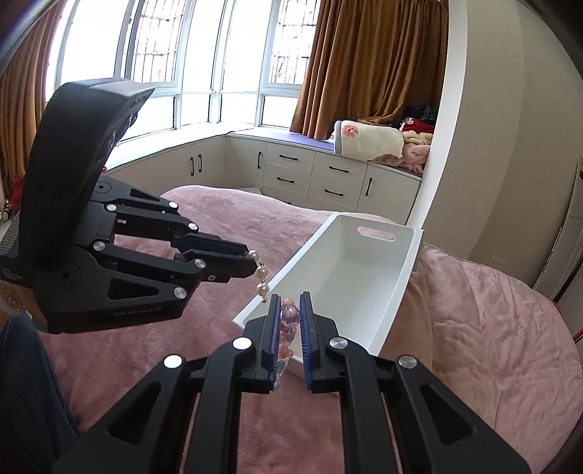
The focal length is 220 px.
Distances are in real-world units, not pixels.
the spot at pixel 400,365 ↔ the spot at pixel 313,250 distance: 31.8 centimeters.
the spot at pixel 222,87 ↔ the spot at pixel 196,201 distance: 200.2 centimeters.
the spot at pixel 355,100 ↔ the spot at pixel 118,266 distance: 191.2 centimeters.
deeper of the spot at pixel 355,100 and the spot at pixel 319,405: The spot at pixel 355,100.
